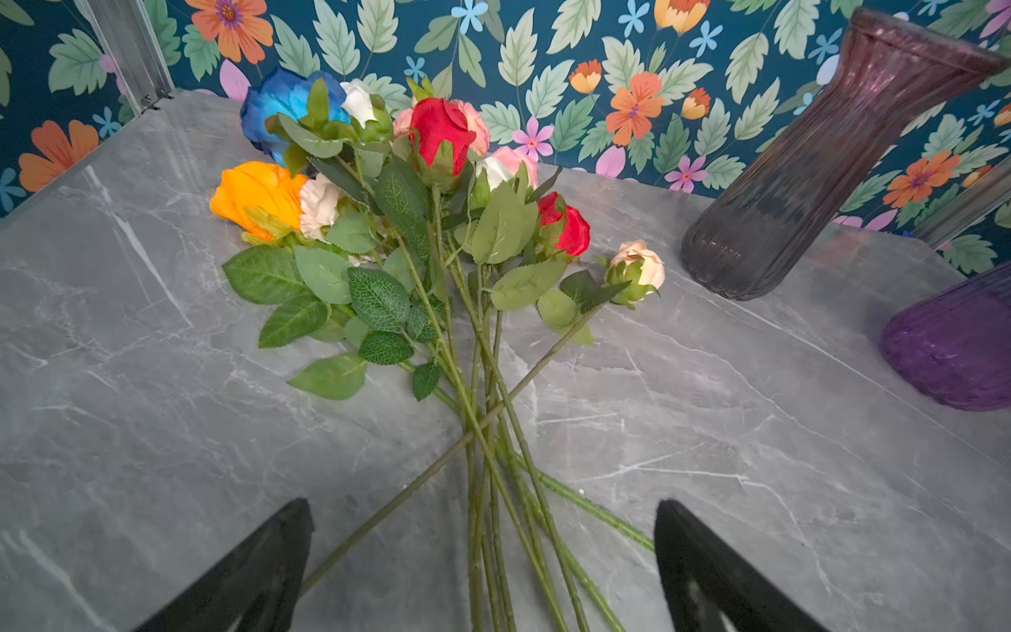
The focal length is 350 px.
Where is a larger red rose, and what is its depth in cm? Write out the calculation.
Pixel: (437, 119)
Edge pixels: (427, 164), (453, 103)
Span in the image = √((453 - 427)² + (164 - 103)²) = 66 px
True span ≈ 4.8 cm
Depth = focal length × true span / span in the image = 350 × 4.8 / 66 = 25.5 cm
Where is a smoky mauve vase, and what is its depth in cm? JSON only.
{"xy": [903, 67], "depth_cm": 23.5}
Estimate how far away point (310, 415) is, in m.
0.22
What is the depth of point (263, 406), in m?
0.21
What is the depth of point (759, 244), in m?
0.34
